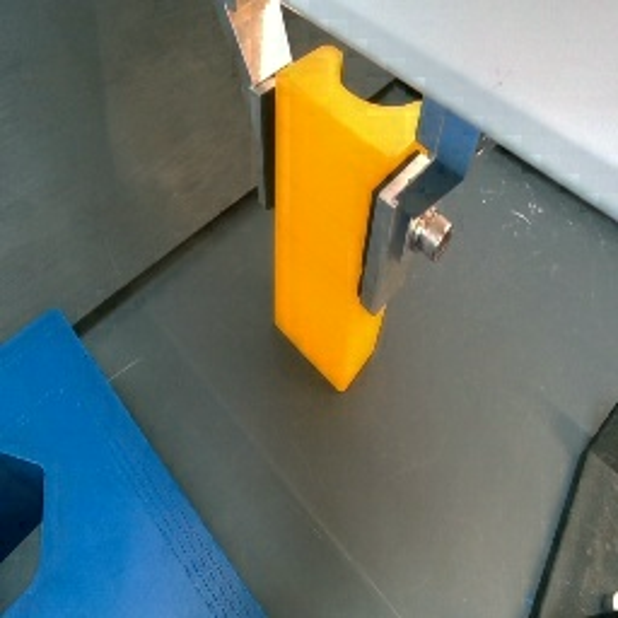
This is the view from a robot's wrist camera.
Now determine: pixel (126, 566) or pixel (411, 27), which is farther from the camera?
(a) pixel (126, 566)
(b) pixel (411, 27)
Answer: (a) pixel (126, 566)
